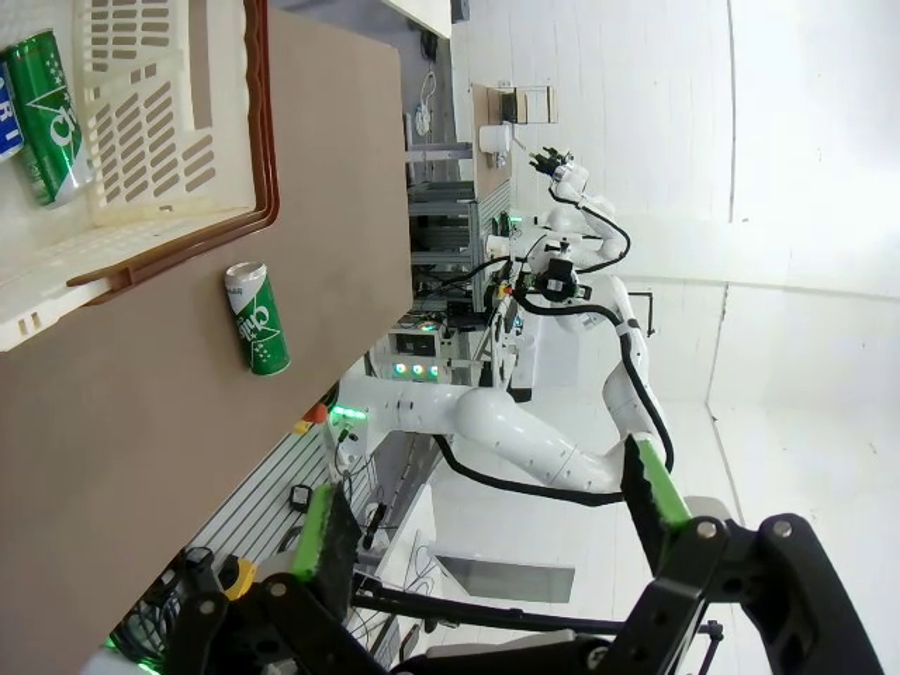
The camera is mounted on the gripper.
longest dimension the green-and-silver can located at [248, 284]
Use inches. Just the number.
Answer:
5.5
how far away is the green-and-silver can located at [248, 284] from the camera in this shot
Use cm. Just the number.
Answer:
53.7
